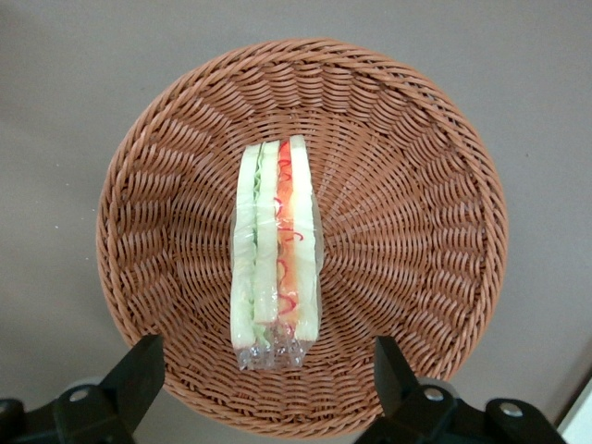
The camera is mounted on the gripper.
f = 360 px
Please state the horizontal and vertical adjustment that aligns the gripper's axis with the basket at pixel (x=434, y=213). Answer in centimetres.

12 cm right, 4 cm up

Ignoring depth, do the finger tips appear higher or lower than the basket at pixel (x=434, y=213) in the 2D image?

Lower

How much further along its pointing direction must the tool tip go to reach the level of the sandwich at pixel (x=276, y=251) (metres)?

Approx. 0.05 m

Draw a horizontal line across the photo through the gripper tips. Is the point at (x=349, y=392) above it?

No

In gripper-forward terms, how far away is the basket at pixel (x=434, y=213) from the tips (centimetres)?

Approx. 13 cm

